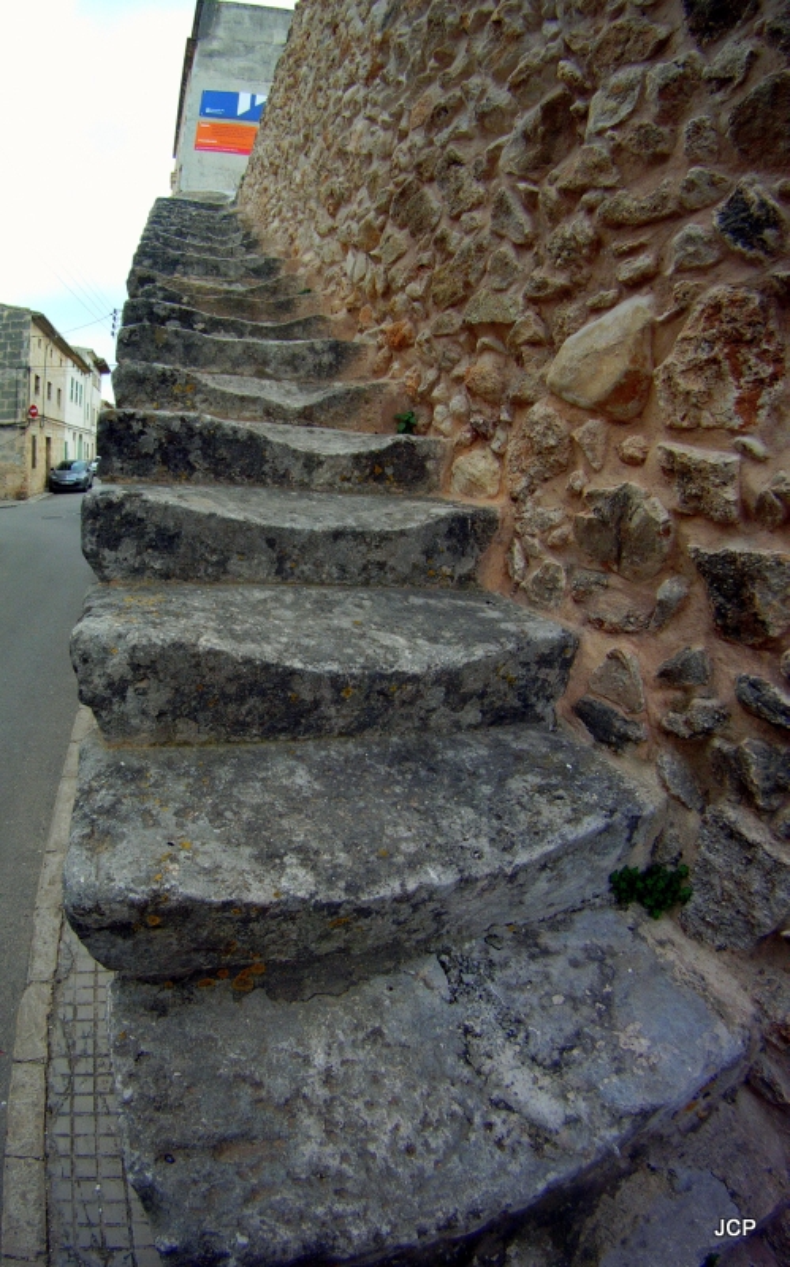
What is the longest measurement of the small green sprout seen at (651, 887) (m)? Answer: ~0.110 metres
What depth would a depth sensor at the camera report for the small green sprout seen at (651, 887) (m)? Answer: ~1.098 metres
